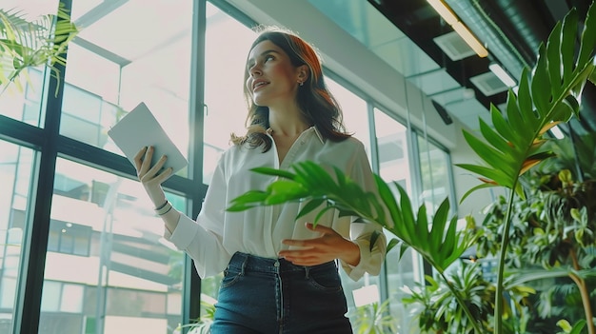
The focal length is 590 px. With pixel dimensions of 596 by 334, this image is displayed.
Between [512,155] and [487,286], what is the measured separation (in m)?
3.77

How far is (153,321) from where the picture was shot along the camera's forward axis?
12.4 ft

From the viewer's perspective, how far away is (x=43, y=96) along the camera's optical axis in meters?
3.24

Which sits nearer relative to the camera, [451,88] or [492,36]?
[492,36]

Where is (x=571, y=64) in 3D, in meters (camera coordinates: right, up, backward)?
(0.65, 0.25, -1.40)

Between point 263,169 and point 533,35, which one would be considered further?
point 533,35

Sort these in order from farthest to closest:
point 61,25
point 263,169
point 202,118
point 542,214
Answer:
1. point 542,214
2. point 202,118
3. point 61,25
4. point 263,169

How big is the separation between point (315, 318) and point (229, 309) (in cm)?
20

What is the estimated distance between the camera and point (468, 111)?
7762 millimetres

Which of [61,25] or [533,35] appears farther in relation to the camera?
[533,35]

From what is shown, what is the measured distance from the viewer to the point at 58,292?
3.18m

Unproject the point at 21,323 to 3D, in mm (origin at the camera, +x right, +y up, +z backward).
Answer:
(-1363, -770, -2893)

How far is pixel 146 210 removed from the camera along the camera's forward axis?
3.85 metres

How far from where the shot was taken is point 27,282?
2.93 meters

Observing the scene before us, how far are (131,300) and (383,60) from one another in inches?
177

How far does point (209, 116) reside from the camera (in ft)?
14.6

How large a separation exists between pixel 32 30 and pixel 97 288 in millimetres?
1706

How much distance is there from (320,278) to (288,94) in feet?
1.84

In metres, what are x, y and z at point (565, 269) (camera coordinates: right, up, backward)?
(1.76, -0.68, -3.87)

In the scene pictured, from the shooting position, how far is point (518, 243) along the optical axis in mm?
5453

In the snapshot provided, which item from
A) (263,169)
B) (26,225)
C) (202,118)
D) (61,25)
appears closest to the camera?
(263,169)

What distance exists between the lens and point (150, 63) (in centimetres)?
417

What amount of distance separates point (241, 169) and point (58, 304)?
212cm
